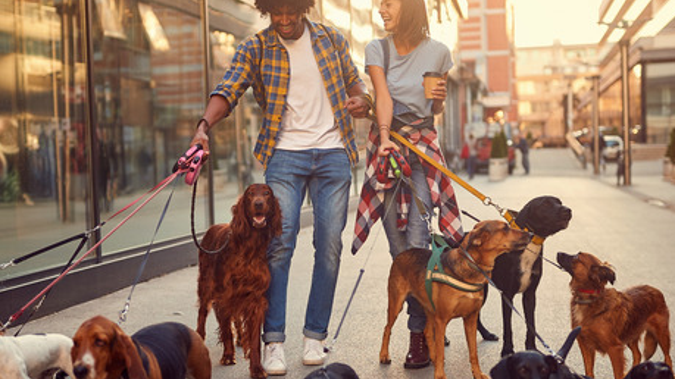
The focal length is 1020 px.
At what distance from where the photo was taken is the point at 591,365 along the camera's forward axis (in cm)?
490

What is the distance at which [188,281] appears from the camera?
10025mm

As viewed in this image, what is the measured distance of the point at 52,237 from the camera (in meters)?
9.20

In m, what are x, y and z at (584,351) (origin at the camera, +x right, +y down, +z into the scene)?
(1.16, 0.77, 4.88)

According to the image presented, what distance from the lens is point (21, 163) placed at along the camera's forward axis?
29.0 feet

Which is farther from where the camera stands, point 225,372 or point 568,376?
point 225,372

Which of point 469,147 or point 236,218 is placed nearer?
point 236,218

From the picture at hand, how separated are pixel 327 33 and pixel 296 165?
804 mm

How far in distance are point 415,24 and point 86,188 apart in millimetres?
4631

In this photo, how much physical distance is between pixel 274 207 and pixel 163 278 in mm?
4997

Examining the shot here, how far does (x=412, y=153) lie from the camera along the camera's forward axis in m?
6.09

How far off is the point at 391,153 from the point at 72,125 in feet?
14.9

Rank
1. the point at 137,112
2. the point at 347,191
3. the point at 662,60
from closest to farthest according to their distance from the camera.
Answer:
1. the point at 347,191
2. the point at 137,112
3. the point at 662,60

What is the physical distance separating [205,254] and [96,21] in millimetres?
4667

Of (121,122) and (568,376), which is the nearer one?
(568,376)

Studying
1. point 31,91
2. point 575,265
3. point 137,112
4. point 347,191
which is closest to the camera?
point 575,265

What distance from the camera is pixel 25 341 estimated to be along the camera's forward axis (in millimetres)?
4502

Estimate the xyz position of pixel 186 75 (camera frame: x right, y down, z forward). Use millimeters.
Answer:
(-1813, -1363, 12170)

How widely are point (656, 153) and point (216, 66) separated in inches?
1860

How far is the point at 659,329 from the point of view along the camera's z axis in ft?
16.8

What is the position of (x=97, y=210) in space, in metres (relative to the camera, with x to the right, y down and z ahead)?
(-2.31, 0.20, 9.72)

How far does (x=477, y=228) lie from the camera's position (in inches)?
208

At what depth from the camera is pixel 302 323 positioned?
745cm
